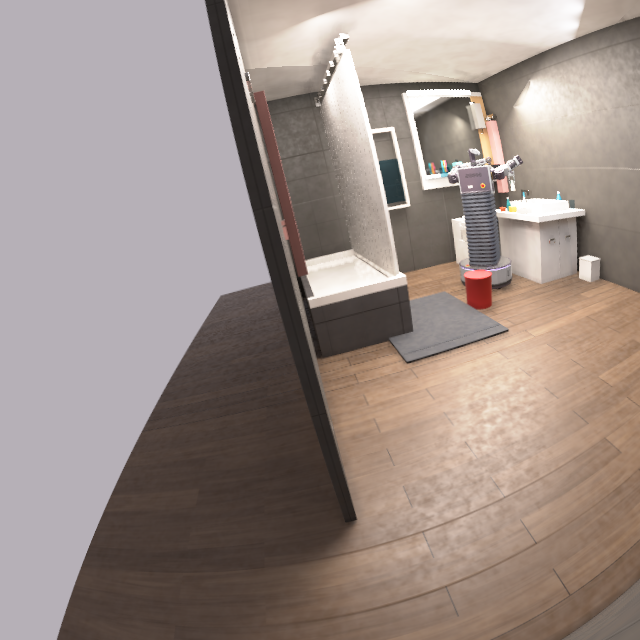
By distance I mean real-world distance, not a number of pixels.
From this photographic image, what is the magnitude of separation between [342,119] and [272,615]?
342.3 cm

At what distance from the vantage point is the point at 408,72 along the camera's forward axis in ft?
9.869

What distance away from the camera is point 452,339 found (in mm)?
2284

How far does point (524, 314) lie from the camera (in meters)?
2.390

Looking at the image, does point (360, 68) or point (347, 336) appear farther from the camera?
point (360, 68)

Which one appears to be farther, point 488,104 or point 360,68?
point 488,104

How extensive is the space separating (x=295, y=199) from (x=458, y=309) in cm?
233.4

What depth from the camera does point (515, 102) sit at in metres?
2.928

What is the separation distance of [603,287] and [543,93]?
2.272 m

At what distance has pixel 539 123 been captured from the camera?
8.908 ft

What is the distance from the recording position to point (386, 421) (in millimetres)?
1697

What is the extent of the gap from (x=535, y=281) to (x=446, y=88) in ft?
9.468

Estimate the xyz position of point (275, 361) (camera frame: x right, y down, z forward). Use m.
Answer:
(-0.375, 0.349, 2.696)

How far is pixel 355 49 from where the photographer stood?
226.4cm

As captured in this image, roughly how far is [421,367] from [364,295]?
692 mm

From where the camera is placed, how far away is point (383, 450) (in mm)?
1498

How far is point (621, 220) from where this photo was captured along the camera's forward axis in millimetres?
2095

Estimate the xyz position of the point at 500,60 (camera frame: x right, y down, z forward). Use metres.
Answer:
(2.118, -3.044, 2.512)

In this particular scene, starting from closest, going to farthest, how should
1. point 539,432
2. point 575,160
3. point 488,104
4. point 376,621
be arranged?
1. point 376,621
2. point 539,432
3. point 575,160
4. point 488,104

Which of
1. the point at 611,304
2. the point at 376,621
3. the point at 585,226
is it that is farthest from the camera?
the point at 585,226

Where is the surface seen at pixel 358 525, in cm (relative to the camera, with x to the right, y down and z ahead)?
(15.6, 83.1, 112.4)

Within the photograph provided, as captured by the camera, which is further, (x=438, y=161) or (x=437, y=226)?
(x=437, y=226)

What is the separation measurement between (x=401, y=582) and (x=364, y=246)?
2.969m
